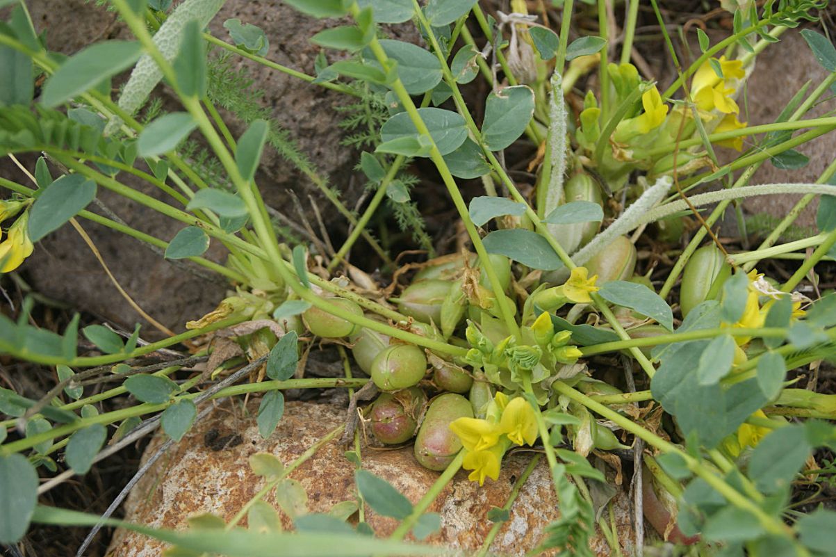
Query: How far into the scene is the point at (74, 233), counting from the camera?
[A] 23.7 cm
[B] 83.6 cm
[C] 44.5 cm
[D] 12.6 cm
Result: C
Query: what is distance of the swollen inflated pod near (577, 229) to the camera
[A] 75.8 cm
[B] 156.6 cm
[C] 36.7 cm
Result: C
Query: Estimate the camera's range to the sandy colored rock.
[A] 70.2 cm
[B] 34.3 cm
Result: B
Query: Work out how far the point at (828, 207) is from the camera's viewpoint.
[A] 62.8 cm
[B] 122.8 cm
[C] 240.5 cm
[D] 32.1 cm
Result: D
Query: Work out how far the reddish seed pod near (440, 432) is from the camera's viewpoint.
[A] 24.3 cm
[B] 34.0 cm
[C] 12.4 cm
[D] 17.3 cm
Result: B
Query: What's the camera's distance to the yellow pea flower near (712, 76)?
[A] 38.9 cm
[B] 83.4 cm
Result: A
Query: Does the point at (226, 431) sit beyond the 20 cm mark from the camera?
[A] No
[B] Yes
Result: B
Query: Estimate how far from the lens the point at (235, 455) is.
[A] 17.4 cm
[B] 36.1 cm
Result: B
